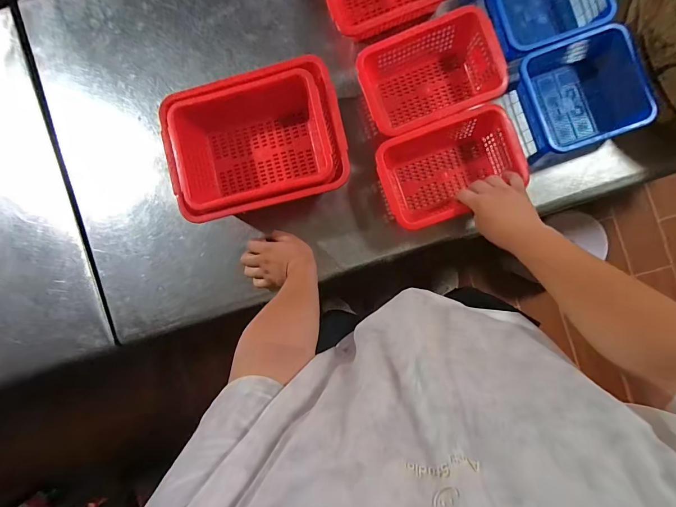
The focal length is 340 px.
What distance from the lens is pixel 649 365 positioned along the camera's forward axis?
0.322 meters

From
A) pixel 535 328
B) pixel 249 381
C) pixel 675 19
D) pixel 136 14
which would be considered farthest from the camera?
pixel 136 14

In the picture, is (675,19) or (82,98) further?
(82,98)

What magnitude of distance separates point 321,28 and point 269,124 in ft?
0.767

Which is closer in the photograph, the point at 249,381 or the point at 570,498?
the point at 570,498

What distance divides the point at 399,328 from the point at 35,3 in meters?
1.056

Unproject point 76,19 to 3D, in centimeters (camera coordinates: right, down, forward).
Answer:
(-57.3, -51.3, 73.4)

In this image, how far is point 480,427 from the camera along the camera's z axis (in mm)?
215

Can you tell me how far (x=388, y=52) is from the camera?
0.605m

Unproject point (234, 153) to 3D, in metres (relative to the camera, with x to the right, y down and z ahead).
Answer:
(-0.200, -0.192, 0.646)

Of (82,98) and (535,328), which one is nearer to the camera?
(535,328)

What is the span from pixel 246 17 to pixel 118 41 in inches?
11.22

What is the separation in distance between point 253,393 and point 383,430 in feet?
0.447

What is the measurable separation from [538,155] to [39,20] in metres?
1.100

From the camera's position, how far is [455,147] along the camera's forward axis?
62.0 centimetres

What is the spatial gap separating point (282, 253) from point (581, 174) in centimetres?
57.1

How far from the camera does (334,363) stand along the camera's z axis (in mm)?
416

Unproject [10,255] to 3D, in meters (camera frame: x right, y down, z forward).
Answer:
(-0.717, 0.004, 0.735)

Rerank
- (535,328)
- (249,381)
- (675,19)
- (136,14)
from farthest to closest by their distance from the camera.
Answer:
(136,14) → (675,19) → (535,328) → (249,381)

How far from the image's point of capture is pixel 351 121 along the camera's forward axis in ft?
2.139

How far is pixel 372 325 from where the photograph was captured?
46.2 cm

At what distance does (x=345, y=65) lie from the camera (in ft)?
2.265

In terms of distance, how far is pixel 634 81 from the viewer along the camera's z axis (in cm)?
56.1
